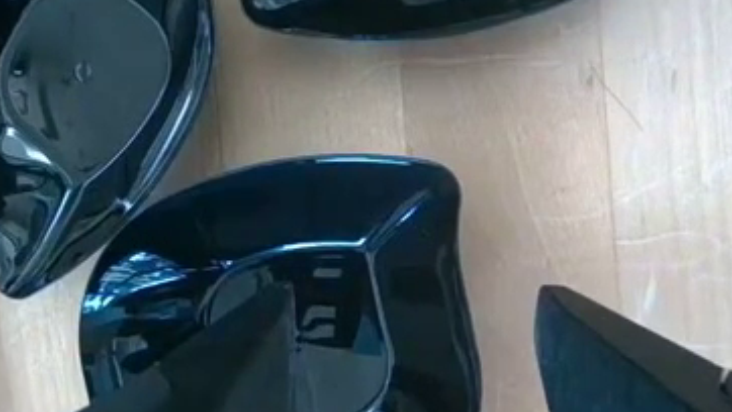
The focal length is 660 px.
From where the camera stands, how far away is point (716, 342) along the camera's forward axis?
149 millimetres

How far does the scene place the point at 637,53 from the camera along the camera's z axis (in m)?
0.155

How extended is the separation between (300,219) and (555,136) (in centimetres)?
6.4

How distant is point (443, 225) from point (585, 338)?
0.165 ft

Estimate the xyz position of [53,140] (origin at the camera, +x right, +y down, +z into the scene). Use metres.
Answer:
(-0.078, -0.016, 0.162)

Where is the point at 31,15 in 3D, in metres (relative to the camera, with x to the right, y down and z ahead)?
(-0.086, -0.049, 0.165)

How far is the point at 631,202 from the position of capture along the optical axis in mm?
153

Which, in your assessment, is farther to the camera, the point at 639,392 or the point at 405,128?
the point at 405,128

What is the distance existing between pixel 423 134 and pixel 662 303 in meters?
0.068

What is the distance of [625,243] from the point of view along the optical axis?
6.03 inches

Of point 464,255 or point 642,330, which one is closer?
point 642,330

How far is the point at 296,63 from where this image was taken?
0.167 meters

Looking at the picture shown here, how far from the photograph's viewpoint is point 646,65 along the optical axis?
0.506ft

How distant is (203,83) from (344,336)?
0.066 m

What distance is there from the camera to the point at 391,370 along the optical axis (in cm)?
13.7

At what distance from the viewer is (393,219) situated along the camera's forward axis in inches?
5.37

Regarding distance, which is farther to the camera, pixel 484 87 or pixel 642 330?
pixel 484 87
